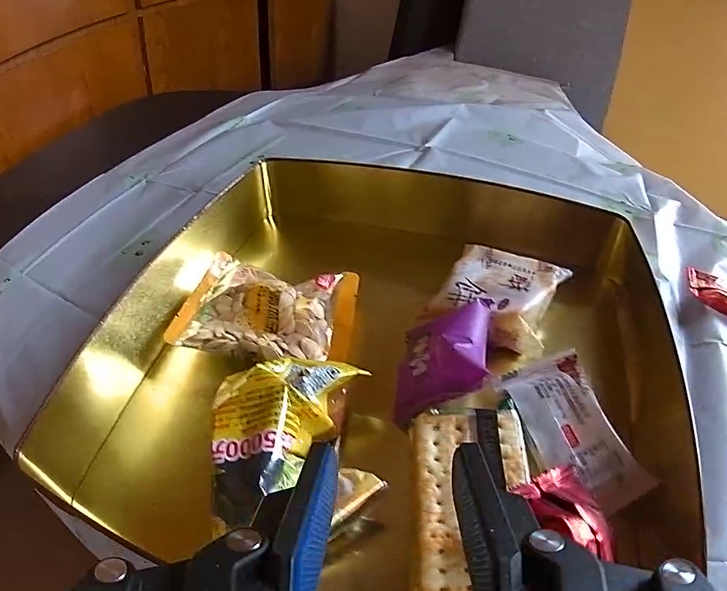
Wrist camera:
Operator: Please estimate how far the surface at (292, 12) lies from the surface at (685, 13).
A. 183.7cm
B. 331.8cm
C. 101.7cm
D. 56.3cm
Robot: C
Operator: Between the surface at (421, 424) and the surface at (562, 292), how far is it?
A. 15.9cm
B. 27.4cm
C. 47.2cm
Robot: A
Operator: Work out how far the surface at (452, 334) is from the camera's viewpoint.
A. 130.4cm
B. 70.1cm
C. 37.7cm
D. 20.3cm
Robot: D
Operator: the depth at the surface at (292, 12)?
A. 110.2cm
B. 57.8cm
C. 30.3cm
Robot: A
